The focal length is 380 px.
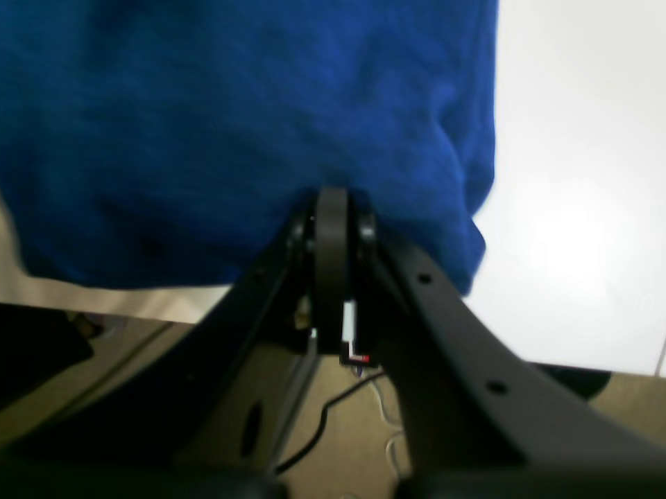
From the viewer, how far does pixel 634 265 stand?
0.475 ft

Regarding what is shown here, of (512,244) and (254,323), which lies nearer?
(254,323)

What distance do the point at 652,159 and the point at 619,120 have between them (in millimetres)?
19

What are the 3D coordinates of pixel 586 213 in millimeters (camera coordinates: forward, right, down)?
(143, 97, -14)

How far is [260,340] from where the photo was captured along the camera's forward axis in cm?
7.1

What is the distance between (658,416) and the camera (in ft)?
2.862

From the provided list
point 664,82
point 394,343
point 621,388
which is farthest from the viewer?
point 621,388

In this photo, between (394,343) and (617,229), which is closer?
(394,343)

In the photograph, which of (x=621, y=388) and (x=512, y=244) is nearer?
(x=512, y=244)

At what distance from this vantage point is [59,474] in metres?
0.040

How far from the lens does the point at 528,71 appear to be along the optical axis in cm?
13.3

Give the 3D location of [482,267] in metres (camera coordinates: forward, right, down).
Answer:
(0.156, 0.062, 0.007)

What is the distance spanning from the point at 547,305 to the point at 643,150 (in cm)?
6.7

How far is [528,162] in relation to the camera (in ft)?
0.464

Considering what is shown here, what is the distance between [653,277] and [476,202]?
2.97 inches

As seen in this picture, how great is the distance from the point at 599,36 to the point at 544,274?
8.7 centimetres

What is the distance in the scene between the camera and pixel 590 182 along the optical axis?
13.9cm

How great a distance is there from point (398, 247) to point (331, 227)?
0.017 metres

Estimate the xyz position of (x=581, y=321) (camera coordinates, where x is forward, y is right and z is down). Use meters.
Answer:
(0.155, 0.103, 0.030)

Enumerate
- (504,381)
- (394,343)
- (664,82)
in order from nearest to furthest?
(504,381) → (394,343) → (664,82)

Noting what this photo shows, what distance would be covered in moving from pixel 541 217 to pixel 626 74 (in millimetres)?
55

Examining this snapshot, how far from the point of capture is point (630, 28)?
0.124 metres

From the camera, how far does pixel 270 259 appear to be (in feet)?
0.292
